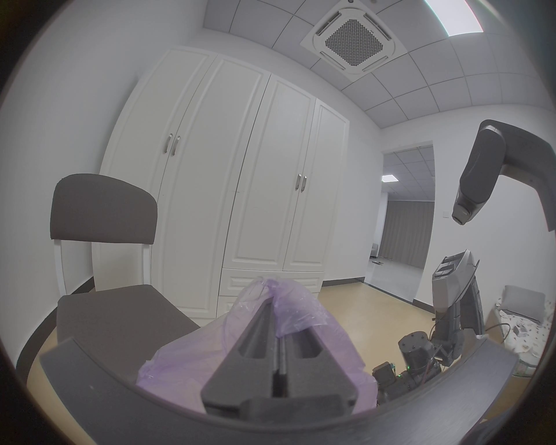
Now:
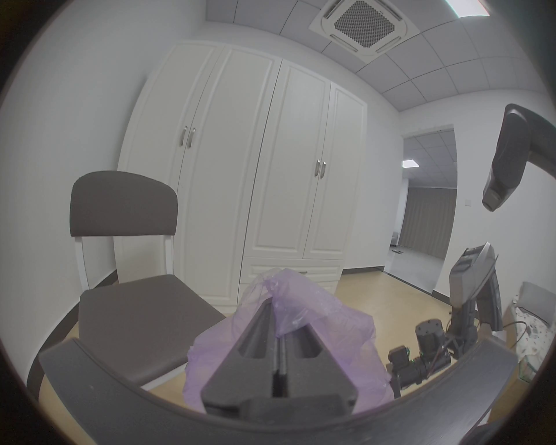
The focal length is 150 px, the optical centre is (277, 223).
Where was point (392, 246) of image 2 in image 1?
[372, 257]
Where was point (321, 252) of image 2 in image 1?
[301, 264]
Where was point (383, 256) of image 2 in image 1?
[363, 268]
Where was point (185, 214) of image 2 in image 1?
[165, 223]
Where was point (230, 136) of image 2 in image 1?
[214, 147]
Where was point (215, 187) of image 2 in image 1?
[196, 197]
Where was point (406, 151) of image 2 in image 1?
[386, 166]
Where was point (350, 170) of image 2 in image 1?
[330, 184]
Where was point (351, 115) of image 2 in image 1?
[333, 132]
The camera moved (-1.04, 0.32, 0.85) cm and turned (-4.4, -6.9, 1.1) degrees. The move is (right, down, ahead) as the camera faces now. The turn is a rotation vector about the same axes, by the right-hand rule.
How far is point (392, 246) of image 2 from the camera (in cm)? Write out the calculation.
Match in image 1: (372, 257)
Lens distortion: too large to triangulate
Depth ≈ 478.8 cm
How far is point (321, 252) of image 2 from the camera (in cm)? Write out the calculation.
Match in image 1: (301, 264)
Lens distortion: small
Without the rotation = (301, 264) rotated by (4.4, 6.9, -1.1) degrees = (320, 252)
Parallax in x = 320 − 321 = -1 px, too small to triangulate
Depth ≈ 103.3 cm
